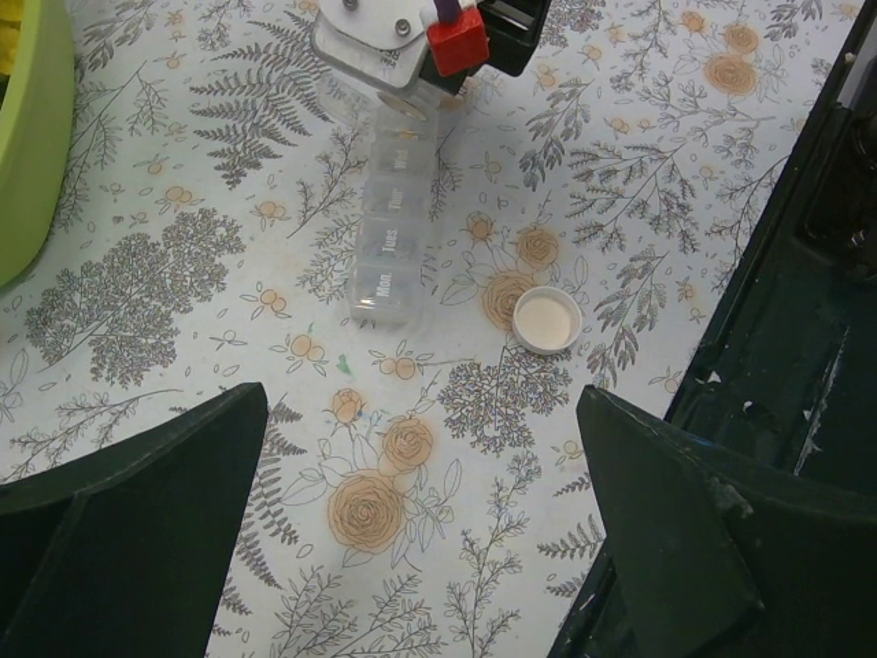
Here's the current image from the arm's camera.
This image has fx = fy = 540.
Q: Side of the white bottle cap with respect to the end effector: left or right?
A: Right
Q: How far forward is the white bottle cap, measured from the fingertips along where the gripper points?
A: 129 millimetres
